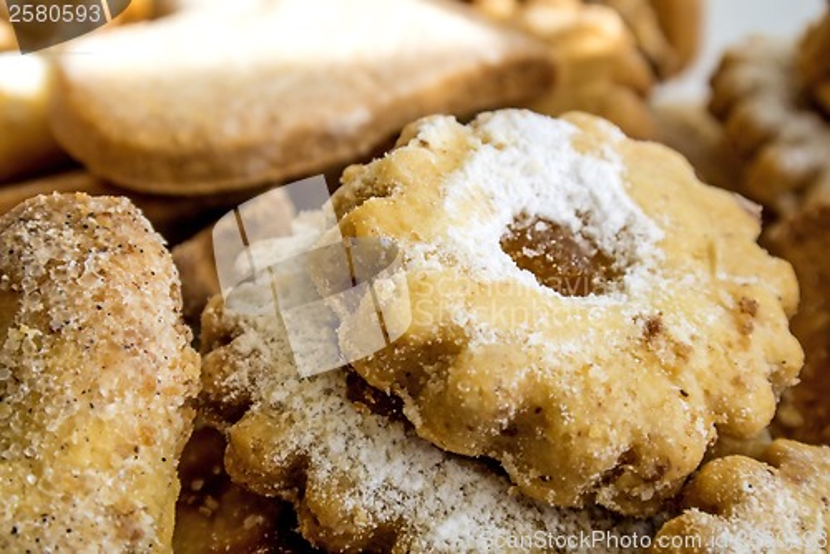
I'm curious how long the hole in cookie center is. No need to be exact.

Approx. 13 mm

30 mm wide hole, the baked pastry at pixel 566,289 pass or not

No

Estimate how far the hole in cookie center at pixel 560,257 lies from the baked pastry at pixel 566,289 in the physical scene. No need to be exact.

Approx. 6 mm

